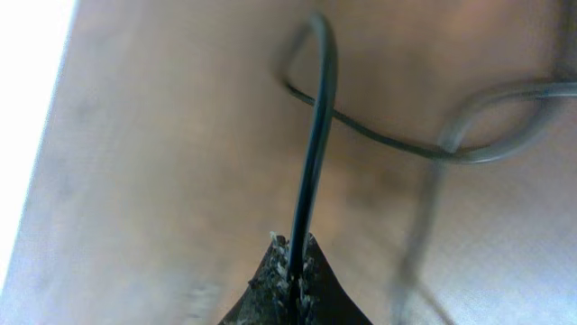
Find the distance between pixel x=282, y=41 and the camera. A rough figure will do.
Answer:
18 centimeters
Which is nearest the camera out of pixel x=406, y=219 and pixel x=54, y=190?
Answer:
Pixel x=406, y=219
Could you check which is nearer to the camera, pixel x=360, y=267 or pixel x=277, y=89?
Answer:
Pixel x=360, y=267
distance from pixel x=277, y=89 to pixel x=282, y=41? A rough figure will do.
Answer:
3 centimeters
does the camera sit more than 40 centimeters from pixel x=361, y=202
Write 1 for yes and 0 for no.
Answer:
0
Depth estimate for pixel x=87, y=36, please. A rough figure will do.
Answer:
30 centimeters
